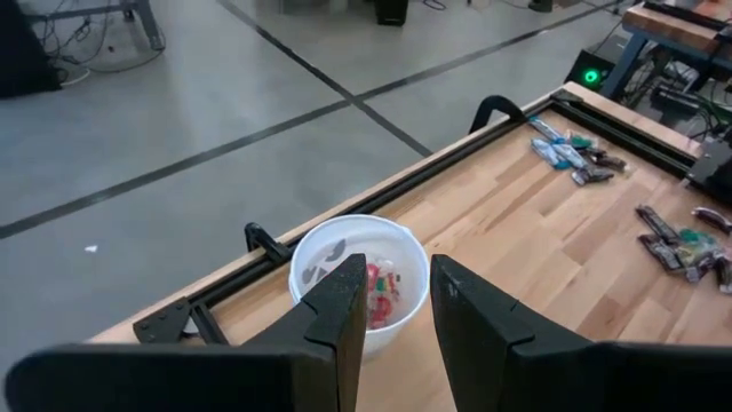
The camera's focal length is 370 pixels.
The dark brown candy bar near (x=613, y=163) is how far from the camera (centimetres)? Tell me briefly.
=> About 74.0 centimeters from the camera.
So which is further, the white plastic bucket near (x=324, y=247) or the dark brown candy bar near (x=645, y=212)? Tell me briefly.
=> Looks like the dark brown candy bar.
